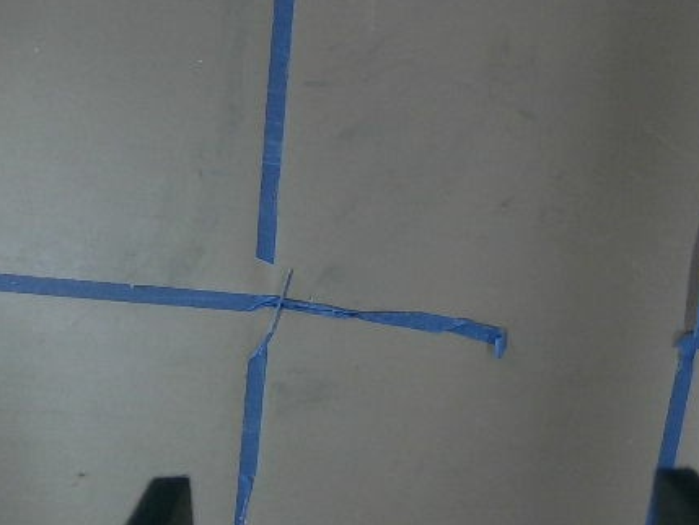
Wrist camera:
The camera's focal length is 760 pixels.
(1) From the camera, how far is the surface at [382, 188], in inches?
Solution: The camera sees the surface at [382, 188] at a depth of 15.6 in.
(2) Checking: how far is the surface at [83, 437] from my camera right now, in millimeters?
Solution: The distance from the camera to the surface at [83, 437] is 430 mm.
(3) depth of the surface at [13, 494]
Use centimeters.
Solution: The distance from the camera to the surface at [13, 494] is 43.8 cm.
